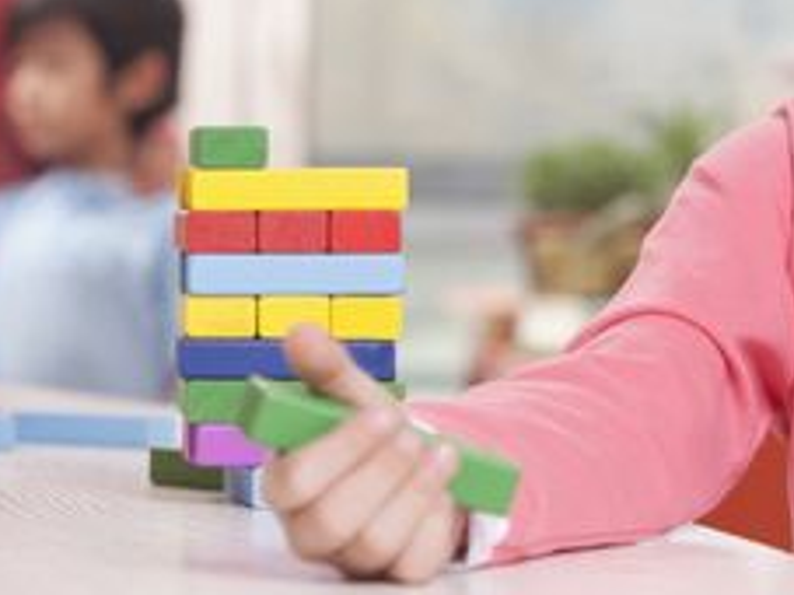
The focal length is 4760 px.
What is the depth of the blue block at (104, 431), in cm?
165.4
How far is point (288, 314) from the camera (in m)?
1.38
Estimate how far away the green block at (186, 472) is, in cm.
146.9
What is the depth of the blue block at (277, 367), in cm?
138.5
